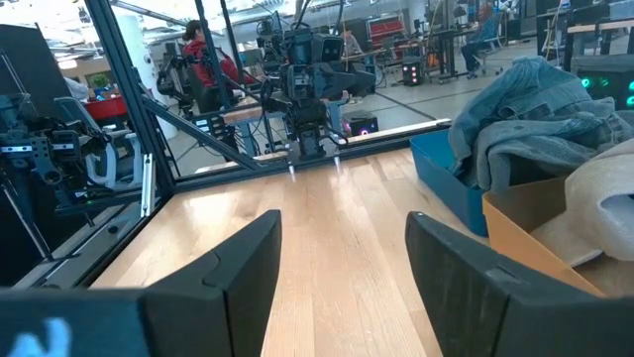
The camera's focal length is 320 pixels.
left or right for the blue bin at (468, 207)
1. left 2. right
2. right

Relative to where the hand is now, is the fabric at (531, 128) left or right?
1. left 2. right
2. right

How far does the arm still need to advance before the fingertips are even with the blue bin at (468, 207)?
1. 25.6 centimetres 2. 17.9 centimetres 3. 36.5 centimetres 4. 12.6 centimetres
1. 25.6 centimetres

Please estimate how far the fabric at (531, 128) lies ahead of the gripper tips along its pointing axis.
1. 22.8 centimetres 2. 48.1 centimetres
1. 22.8 centimetres

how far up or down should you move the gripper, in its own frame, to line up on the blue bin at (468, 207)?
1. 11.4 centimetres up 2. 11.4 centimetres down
2. 11.4 centimetres down

